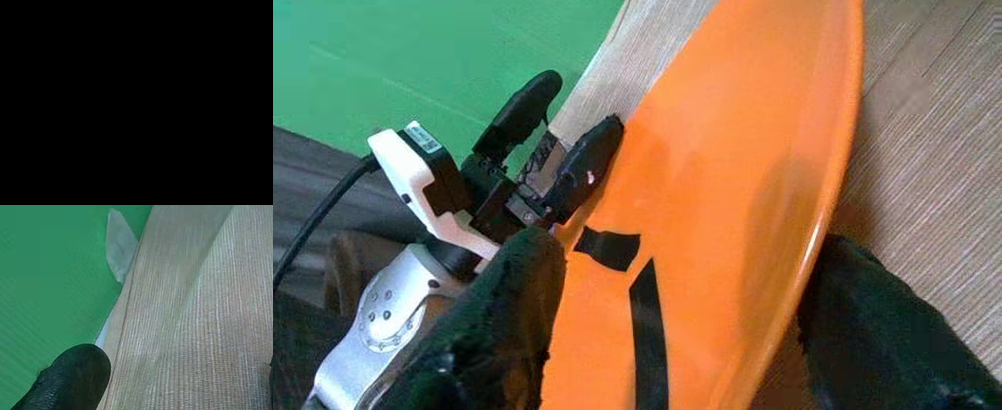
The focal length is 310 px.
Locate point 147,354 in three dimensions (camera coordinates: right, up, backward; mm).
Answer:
(6, -24, -158)

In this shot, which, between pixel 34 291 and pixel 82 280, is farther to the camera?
pixel 82 280

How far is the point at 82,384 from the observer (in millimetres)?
81

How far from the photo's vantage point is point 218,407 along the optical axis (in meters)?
0.092

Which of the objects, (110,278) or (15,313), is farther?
(110,278)

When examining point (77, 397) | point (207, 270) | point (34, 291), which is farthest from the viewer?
point (34, 291)

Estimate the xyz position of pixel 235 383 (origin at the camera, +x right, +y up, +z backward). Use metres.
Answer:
(0.032, -0.025, -0.097)

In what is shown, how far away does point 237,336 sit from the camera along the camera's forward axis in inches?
4.32

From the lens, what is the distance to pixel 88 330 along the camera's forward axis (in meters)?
0.188

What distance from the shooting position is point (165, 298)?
0.600 ft

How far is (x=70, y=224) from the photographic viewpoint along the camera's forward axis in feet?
0.631

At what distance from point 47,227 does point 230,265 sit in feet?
0.334

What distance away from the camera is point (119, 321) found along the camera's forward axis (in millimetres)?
188

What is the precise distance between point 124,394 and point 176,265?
0.093 metres

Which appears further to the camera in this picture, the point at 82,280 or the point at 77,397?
the point at 82,280

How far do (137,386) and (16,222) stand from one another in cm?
10.1

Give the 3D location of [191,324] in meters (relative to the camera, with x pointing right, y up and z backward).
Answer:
(0.021, -0.007, -0.116)

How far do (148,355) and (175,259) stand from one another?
77 mm

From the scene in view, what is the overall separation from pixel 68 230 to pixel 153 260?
59mm

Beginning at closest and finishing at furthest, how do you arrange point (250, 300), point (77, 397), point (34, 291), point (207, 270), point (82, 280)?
point (77, 397) → point (250, 300) → point (207, 270) → point (34, 291) → point (82, 280)

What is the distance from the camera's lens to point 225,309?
119mm

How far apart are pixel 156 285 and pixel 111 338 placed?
0.044 meters

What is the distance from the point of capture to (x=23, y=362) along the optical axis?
153mm
